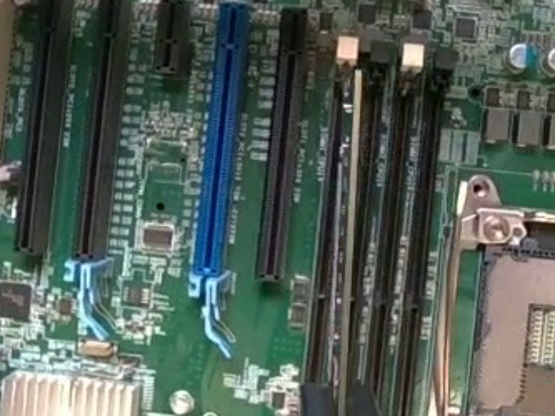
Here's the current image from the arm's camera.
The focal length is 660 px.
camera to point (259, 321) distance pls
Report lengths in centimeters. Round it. About 23 cm
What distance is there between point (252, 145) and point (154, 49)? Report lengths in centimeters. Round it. About 5 cm
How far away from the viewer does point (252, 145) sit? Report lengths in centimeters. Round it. About 22 cm
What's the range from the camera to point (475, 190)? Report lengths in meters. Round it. About 0.22 m
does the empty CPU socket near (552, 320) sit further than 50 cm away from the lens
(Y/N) N
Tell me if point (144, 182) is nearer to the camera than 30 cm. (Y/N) Y
